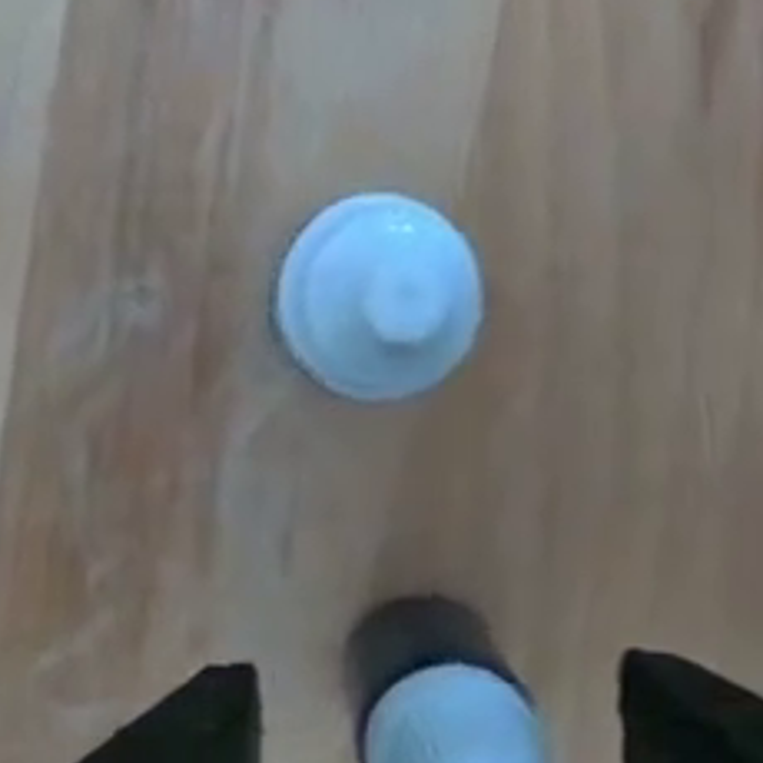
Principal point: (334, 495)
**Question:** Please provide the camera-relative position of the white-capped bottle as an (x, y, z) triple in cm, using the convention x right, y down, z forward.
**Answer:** 0.3, -1.5, 7.9

